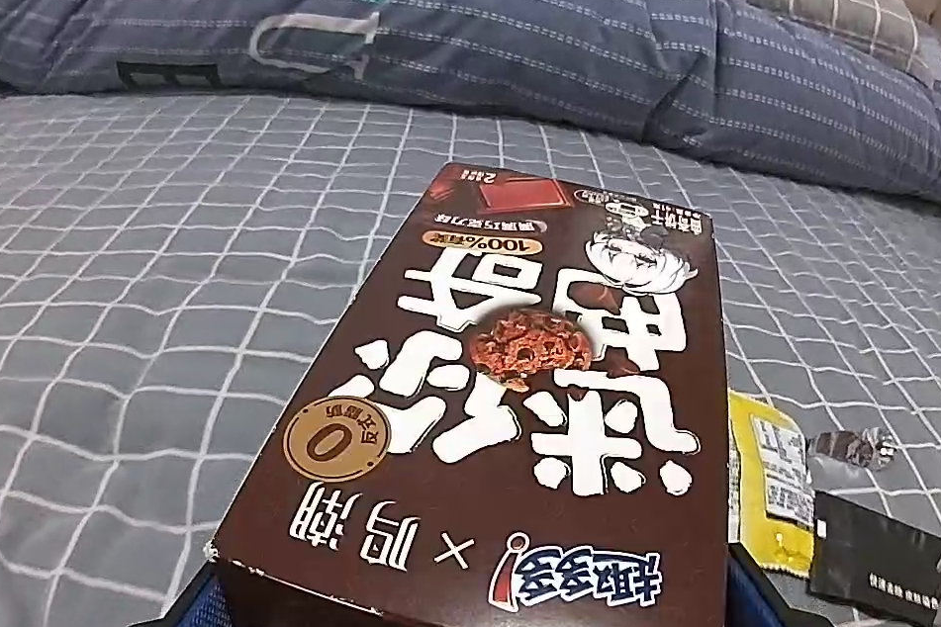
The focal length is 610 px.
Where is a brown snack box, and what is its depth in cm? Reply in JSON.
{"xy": [480, 502], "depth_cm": 10.6}
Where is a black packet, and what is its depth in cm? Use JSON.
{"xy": [876, 565], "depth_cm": 24.4}
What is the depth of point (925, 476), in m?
0.302
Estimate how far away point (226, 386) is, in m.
0.283
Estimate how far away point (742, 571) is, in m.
0.100
